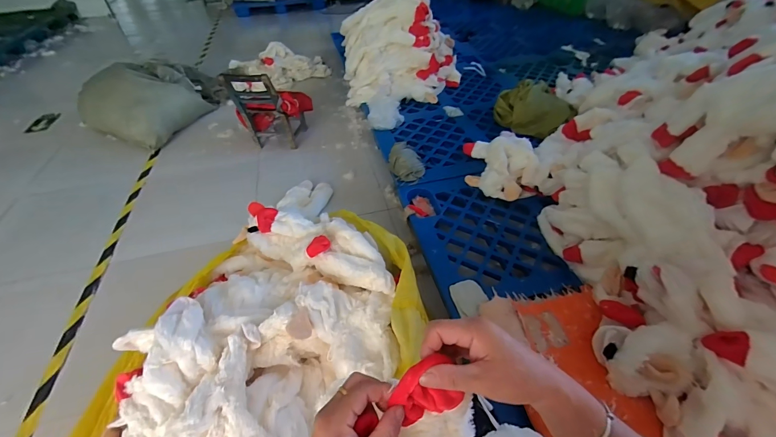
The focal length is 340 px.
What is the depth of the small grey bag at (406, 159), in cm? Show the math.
Edges: (405, 141), (405, 182)
Real size ≈ 17.8 cm
Size in the image = 182 - 141 = 41 px
Depth = focal length · real size / size in the image = 340 · 17.8 / 41 = 147.6 cm
